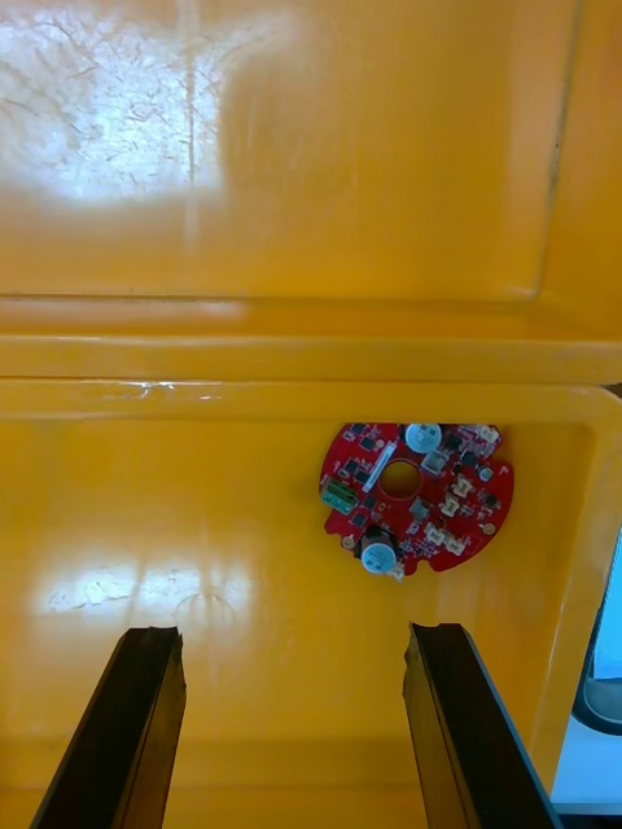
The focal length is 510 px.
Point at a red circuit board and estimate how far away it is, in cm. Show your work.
Pixel: (467, 468)
Opposite edges: (357, 499), (511, 499)
Size in the image = 511 - 357 = 154 px
True size: about 7.3 cm
Distance = focal length * true size / size in the image = 510 * 7.3 / 154 = 24.2 cm
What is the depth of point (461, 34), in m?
0.196
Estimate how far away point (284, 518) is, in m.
0.259
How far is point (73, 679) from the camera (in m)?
0.289
